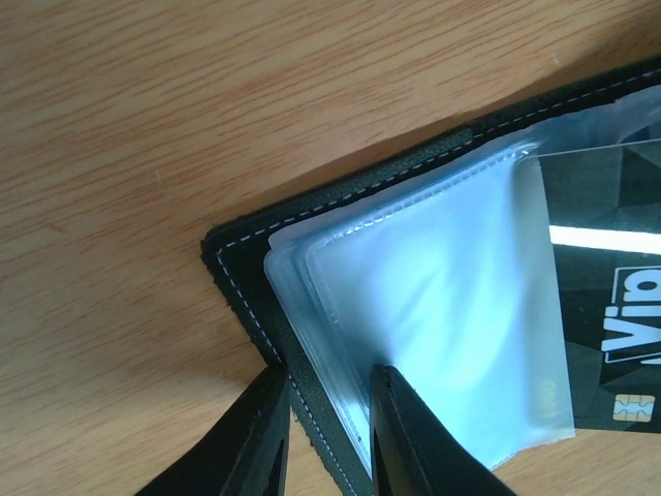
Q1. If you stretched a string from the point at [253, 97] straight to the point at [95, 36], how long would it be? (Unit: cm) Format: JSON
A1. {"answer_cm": 2.5}

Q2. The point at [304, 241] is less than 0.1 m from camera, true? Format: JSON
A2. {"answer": true}

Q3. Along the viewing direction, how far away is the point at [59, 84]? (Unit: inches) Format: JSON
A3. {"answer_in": 2.4}

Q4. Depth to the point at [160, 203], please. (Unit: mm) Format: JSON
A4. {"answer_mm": 73}

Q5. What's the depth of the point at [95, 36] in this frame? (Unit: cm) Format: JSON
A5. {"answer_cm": 6.0}

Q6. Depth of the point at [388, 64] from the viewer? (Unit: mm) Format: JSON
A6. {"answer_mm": 73}

